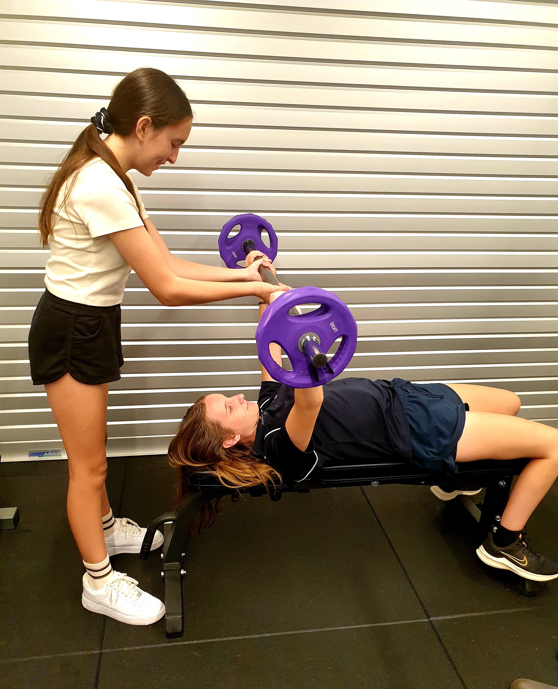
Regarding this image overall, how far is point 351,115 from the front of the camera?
7.29 feet

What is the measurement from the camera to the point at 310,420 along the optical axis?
1521 mm

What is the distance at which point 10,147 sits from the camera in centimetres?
211

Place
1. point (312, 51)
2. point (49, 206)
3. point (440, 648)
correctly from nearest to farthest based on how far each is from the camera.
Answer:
point (49, 206), point (440, 648), point (312, 51)

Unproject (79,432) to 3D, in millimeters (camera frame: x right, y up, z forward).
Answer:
(-651, -287, 1649)

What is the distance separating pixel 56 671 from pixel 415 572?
1.36m

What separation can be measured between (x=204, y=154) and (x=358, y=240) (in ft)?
2.71

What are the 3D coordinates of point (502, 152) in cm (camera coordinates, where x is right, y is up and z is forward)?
(106, 91, 240)

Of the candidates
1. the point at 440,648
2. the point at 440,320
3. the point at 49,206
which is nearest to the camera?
the point at 49,206

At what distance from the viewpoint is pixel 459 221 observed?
2.51 m

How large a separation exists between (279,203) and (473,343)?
1321 mm

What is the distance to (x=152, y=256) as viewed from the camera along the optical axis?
148cm

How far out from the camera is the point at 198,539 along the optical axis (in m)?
2.20

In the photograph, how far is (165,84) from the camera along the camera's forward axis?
4.80 feet

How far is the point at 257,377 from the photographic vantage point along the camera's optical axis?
2691 millimetres

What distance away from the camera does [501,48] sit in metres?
2.23

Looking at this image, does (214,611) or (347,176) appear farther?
(347,176)

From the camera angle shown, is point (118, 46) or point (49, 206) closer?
point (49, 206)

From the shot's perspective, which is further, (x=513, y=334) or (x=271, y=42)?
(x=513, y=334)

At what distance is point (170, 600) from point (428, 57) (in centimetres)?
244

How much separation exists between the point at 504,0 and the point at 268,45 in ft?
3.39

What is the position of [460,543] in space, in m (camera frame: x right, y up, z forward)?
(0.79, -0.87, 2.22)

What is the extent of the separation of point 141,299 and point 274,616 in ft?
4.87
